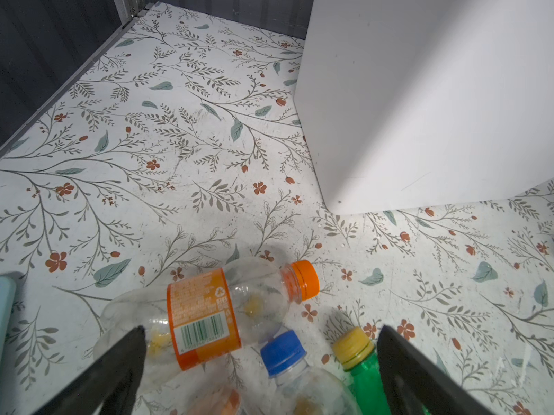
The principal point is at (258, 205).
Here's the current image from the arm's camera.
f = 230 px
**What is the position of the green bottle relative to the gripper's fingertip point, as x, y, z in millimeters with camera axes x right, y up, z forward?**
(74, -53, 90)

